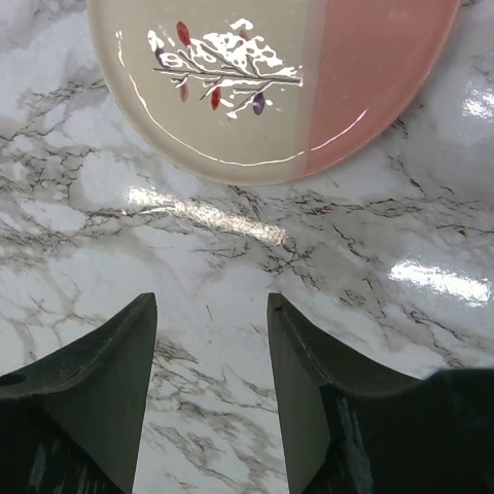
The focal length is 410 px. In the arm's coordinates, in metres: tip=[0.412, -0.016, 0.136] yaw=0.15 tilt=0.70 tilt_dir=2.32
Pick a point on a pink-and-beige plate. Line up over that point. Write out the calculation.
Pink-and-beige plate: at (259, 92)
Where the gripper would land: (298, 226)
Gap right in the picture ≈ -0.022 m
Gap up in the picture ≈ 0.079 m
Picture right, in the arm's axes = (cos(yaw), sin(yaw)) = (cos(0.15), sin(0.15)) = (0.989, 0.149)
Picture up, in the arm's axes = (-sin(yaw), cos(yaw)) = (-0.149, 0.989)
Move = gap right · picture right + gap up · picture up = -0.022 · (0.989, 0.149) + 0.079 · (-0.149, 0.989) = (-0.034, 0.075) m
Goal = tip + move = (0.412, -0.016) + (-0.034, 0.075) = (0.378, 0.059) m
Distance to move = √((-0.034)² + 0.075²) = 0.082 m
Lined up before the move (within 0.02 m)? 0.082 ≥ 0.02, so no
